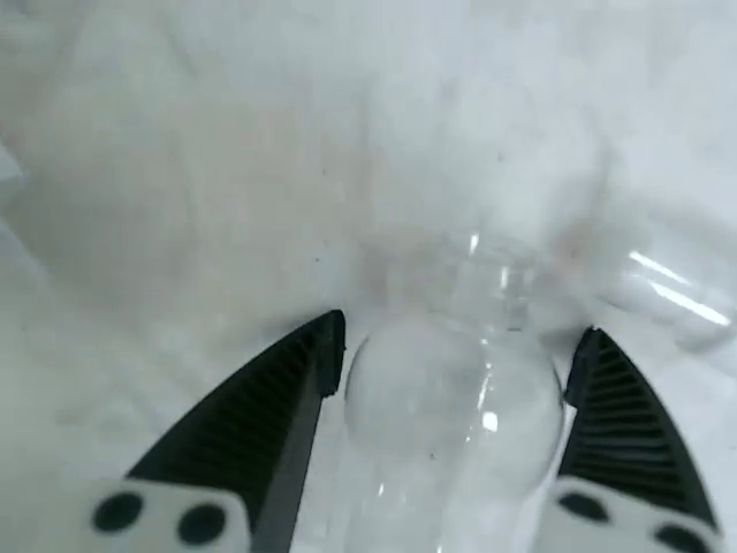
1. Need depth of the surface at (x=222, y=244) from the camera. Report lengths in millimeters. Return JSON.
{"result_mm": 115}
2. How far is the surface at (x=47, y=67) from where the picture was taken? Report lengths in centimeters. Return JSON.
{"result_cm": 10.0}
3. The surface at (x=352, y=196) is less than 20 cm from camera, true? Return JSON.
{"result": true}
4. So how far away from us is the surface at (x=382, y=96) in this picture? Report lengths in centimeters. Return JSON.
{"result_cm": 10.1}
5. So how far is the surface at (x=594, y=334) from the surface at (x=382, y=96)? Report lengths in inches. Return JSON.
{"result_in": 2.8}
